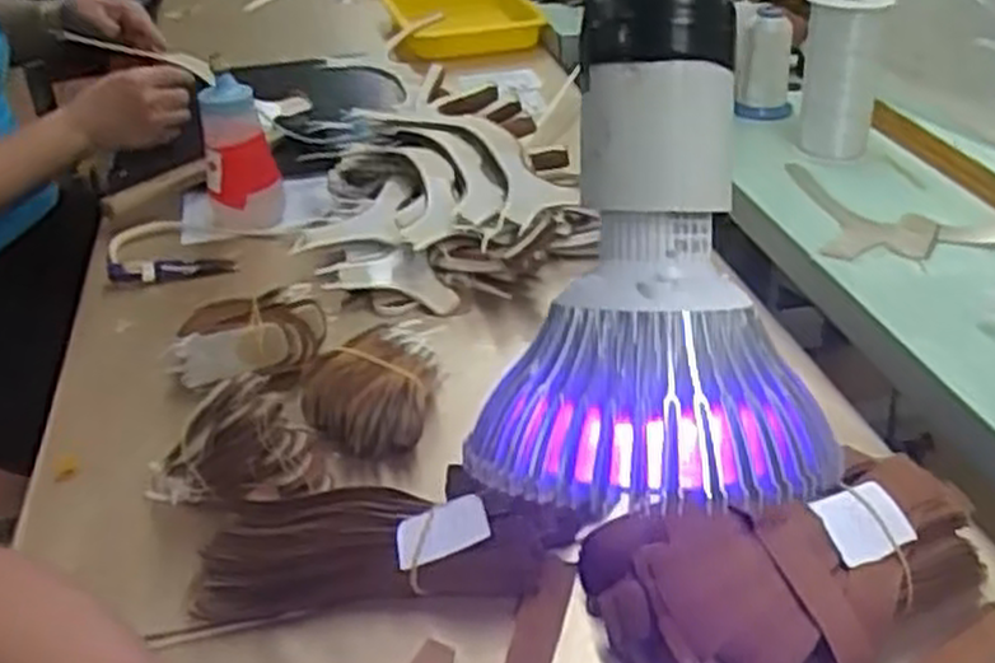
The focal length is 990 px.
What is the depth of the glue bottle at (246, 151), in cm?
88.9
